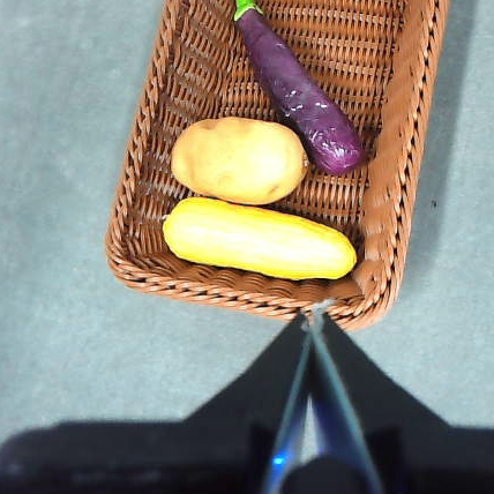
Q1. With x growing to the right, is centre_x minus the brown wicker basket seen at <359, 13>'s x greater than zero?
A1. No

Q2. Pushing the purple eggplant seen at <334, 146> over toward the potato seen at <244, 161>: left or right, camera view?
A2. Left

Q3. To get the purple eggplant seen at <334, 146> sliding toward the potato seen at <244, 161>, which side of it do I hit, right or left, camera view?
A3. Right

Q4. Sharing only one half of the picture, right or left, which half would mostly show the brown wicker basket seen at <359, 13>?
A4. Right

